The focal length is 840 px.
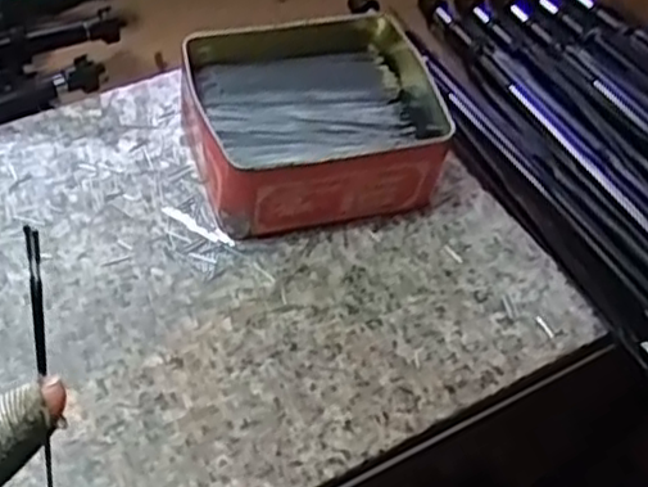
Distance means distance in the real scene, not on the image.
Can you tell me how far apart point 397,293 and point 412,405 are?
6.3 centimetres

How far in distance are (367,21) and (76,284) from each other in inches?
8.46

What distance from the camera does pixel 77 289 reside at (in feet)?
1.282

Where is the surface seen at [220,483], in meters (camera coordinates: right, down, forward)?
(-0.043, 0.101, 0.340)

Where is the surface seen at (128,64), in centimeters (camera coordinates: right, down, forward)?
(-12.3, -11.0, 53.7)

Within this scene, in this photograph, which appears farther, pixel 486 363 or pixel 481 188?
pixel 481 188

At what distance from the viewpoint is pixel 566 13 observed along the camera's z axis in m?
0.621

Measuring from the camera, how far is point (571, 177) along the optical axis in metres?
0.482

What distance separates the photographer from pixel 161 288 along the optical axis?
1.312 feet

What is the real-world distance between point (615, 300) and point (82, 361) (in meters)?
0.266

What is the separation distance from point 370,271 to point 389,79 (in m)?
0.119

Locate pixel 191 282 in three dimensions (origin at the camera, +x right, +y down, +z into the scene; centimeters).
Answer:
(-6.4, 1.9, 40.5)

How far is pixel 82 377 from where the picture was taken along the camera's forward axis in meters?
0.361

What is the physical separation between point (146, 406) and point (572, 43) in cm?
38.2

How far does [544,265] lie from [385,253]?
0.271 ft

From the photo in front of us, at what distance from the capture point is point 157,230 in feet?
1.382

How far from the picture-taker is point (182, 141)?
18.23 inches

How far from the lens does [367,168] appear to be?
42.1 cm

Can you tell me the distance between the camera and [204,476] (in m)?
0.341
